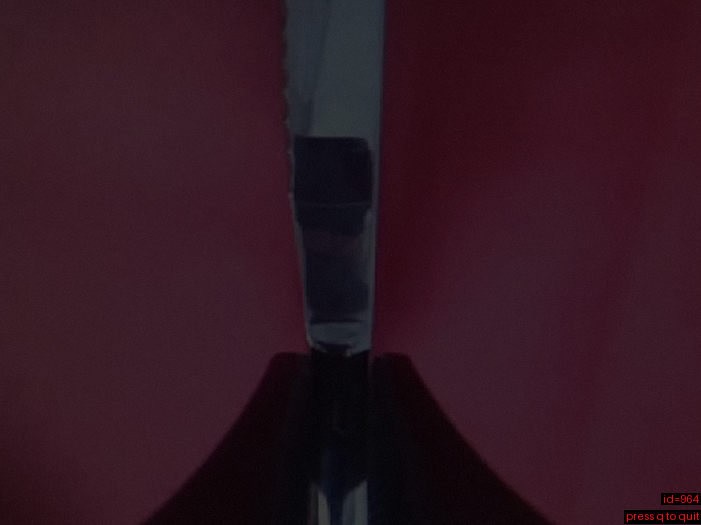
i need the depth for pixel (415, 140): Seen from the camera, pixel (415, 140) lies at a depth of 13.2 centimetres.
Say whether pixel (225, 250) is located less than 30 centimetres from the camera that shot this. yes
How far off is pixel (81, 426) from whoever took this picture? The depth at pixel (81, 426) is 13.9 centimetres.
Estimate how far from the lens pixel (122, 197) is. The distance from the camera to pixel (122, 197) is 13.2 centimetres.
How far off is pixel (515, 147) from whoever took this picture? Pixel (515, 147) sits 13.4 centimetres from the camera.
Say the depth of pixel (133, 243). Pixel (133, 243) has a depth from the camera of 13.4 centimetres.
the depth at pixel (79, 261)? Judging by eye, pixel (79, 261) is 13.4 centimetres from the camera.
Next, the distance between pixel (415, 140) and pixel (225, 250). The direct distance between pixel (415, 140) and pixel (225, 250) works out to 4.0 centimetres.
